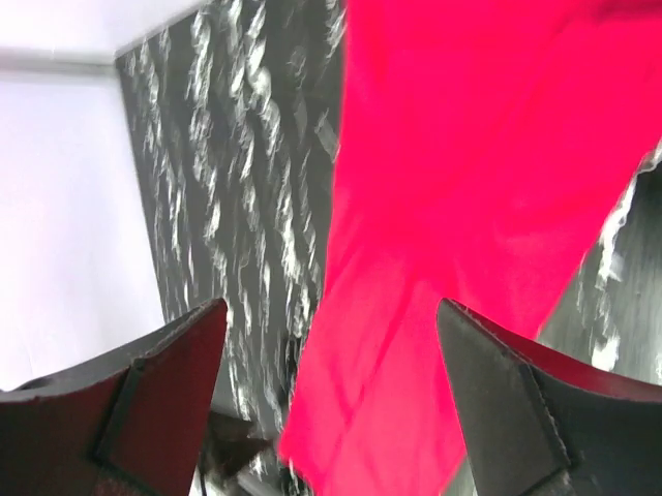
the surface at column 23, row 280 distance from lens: 65.5 centimetres
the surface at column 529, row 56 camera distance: 26.4 centimetres
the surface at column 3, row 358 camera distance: 65.0 centimetres
